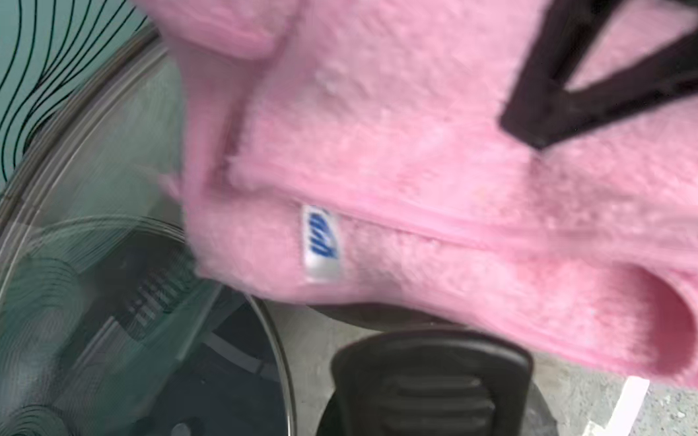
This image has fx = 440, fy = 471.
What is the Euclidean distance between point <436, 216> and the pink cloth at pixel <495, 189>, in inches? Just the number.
0.6

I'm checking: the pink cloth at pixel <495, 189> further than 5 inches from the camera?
no

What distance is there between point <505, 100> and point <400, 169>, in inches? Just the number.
1.1

